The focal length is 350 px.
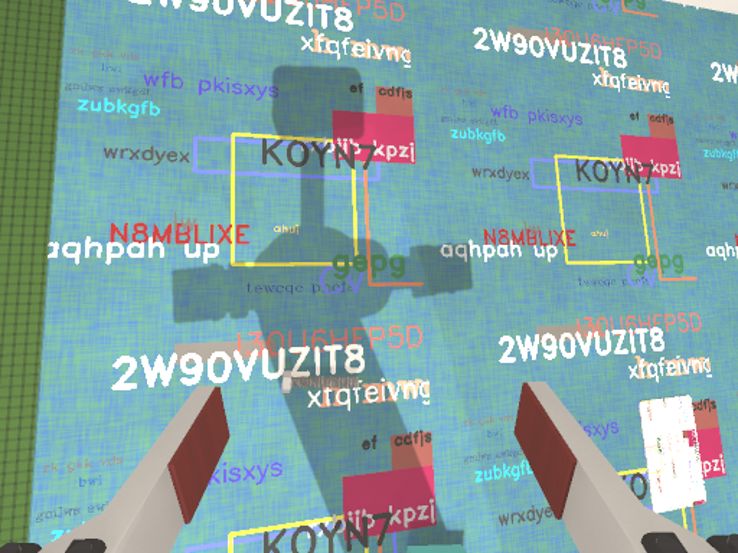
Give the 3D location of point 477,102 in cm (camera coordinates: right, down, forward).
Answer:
(9.0, -14.4, 29.4)

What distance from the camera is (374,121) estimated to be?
0.272 meters

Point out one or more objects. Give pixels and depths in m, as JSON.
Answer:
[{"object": "card", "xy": [672, 452], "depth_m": 0.290}, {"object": "bolt", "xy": [317, 382], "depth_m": 0.230}]

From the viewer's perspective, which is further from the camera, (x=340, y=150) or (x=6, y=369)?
(x=6, y=369)

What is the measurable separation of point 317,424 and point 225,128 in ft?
0.699

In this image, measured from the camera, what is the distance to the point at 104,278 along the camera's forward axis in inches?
8.69

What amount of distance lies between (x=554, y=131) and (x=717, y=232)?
7.35 inches

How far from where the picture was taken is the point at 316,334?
0.798ft

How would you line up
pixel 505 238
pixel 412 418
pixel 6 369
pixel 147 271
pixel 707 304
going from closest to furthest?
pixel 147 271
pixel 412 418
pixel 505 238
pixel 707 304
pixel 6 369

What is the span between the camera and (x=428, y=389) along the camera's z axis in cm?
25.5

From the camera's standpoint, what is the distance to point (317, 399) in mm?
238

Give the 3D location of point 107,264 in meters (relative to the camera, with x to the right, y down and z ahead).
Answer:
(-0.164, -0.008, 0.222)

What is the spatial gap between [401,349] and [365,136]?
0.162 metres

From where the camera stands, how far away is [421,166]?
276mm

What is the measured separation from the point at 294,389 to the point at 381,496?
3.66 inches

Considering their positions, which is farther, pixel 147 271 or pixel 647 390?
pixel 647 390

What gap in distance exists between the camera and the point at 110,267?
0.222 meters

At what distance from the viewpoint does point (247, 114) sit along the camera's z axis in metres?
0.252
